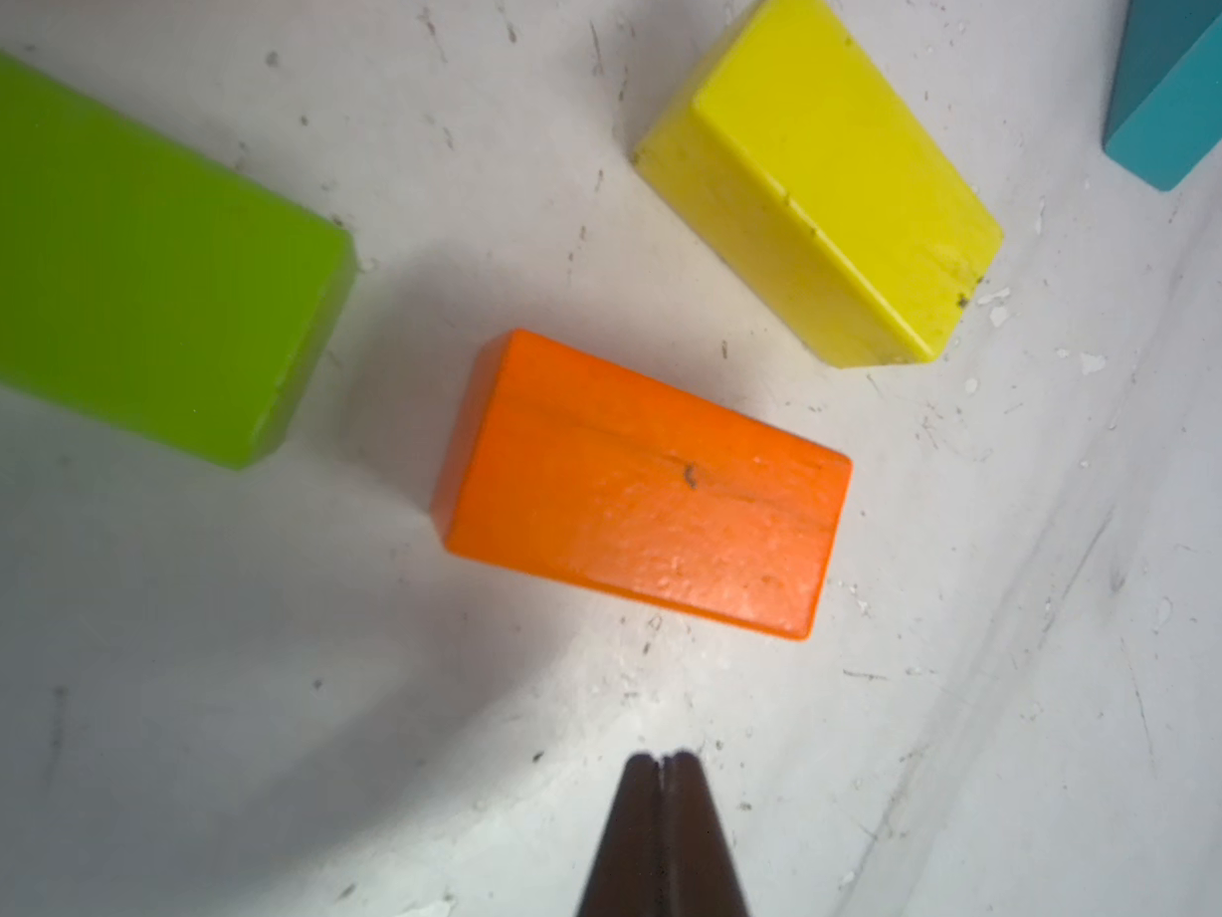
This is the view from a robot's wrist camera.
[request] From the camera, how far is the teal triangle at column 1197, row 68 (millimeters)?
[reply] 166 millimeters
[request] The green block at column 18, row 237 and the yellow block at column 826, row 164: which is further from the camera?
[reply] the yellow block
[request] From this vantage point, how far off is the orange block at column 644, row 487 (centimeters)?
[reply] 9.7 centimeters
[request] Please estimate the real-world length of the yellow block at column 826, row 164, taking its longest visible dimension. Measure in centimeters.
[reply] 6.0 centimeters
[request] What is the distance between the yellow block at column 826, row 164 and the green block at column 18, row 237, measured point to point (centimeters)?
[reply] 10.4 centimeters
